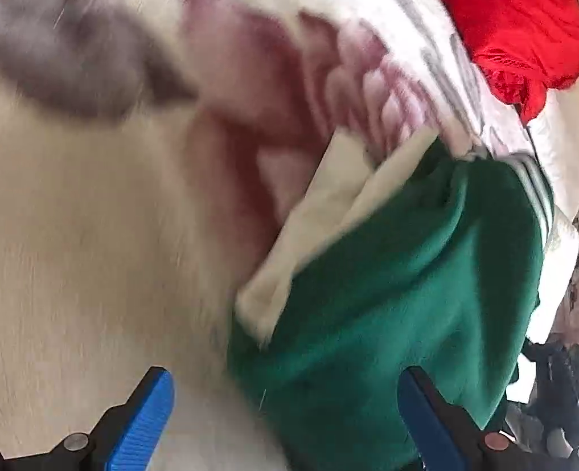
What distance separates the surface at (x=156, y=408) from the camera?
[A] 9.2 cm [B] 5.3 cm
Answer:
A
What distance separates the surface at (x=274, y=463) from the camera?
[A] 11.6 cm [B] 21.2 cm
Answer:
B
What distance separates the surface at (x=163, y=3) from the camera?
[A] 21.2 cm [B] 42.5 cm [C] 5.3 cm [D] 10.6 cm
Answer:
A
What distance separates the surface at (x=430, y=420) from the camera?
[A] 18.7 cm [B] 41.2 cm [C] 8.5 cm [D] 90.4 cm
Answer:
C
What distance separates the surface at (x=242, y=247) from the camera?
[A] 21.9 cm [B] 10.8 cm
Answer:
A
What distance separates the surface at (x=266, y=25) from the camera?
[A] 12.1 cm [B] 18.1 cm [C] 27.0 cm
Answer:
C
